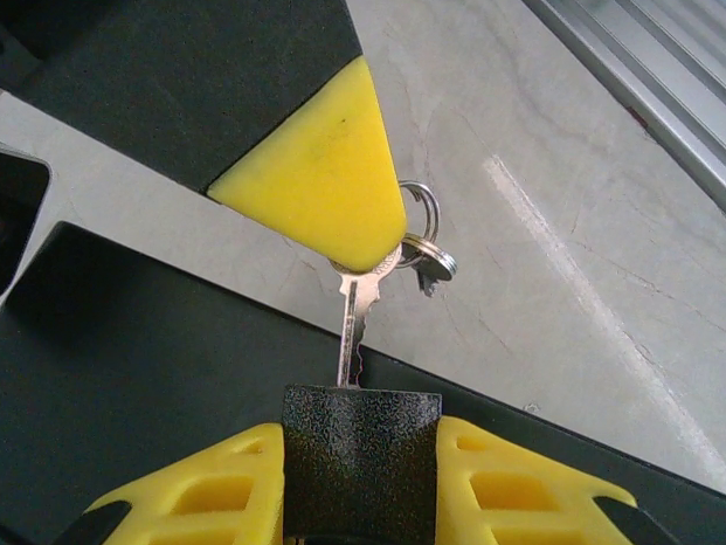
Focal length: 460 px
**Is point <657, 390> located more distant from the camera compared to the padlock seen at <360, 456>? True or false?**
true

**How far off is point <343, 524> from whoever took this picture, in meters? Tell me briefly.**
From the viewpoint of this photo, point <343, 524> is 0.080 m away.

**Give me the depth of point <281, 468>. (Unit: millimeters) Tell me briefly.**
Looking through the camera, point <281, 468> is about 72 mm away.

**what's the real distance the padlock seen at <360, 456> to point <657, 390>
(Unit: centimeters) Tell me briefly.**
The Euclidean distance from the padlock seen at <360, 456> to point <657, 390> measures 23.7 cm.

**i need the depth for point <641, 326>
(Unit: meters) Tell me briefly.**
Point <641, 326> appears at a camera distance of 0.264 m.

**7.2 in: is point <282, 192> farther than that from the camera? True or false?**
false

